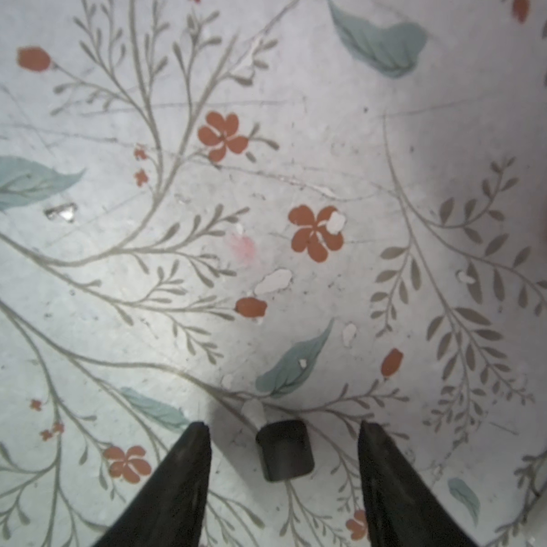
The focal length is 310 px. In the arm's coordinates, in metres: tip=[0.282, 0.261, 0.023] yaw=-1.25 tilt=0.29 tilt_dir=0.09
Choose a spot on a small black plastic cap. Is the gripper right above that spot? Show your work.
Small black plastic cap: pixel (284, 449)
Going straight down, the gripper lands at: (285, 435)
Gap right in the picture ≈ 0.000 m
Gap up in the picture ≈ -0.004 m
Picture right, in the arm's axes = (cos(yaw), sin(yaw)) = (cos(-1.25), sin(-1.25)) = (0.315, -0.949)
Picture up, in the arm's axes = (-sin(yaw), cos(yaw)) = (0.949, 0.315)
Move = gap right · picture right + gap up · picture up = 0.000 · (0.315, -0.949) + (-0.004) · (0.949, 0.315) = (-0.004, -0.001) m
New position = tip + move = (0.282, 0.261) + (-0.004, -0.001) = (0.278, 0.260) m
Distance to move = √((-0.004)² + (-0.001)²) = 0.004 m
Lined up (within 0.02 m)? 0.004 < 0.02, so yes
